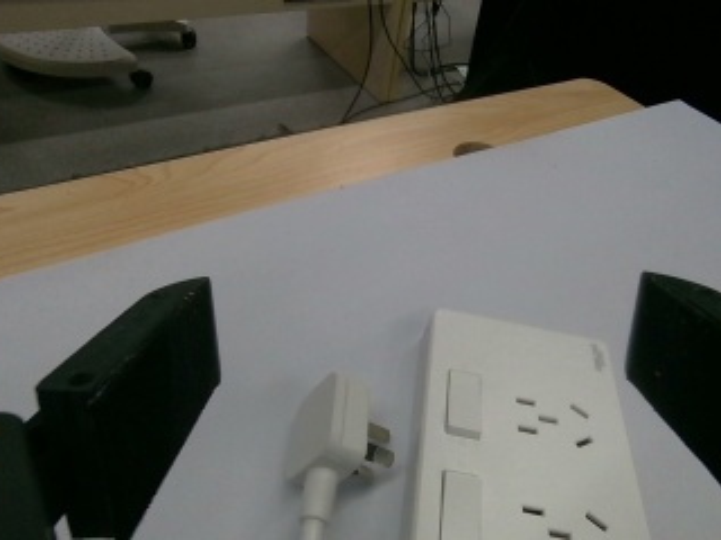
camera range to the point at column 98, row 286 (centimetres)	25.0
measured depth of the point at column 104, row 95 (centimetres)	152.7
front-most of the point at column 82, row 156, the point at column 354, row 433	point at column 354, row 433
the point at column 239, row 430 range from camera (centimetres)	20.7
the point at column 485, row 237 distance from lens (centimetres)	31.0
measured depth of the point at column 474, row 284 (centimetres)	28.1
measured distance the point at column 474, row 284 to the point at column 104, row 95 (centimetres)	161.1
